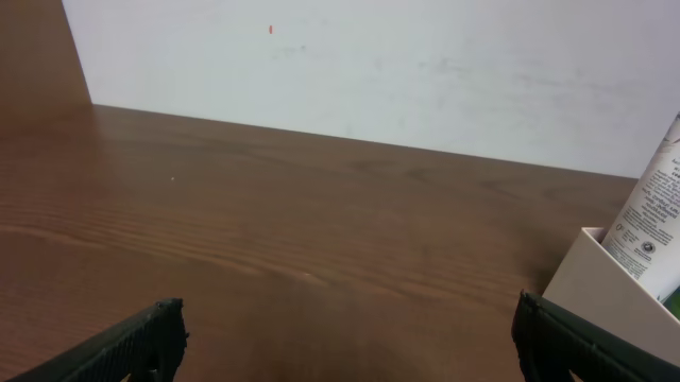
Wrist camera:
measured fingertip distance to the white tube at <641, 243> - 0.251 meters
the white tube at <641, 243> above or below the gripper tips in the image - above
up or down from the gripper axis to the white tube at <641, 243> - down
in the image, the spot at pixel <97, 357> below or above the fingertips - below
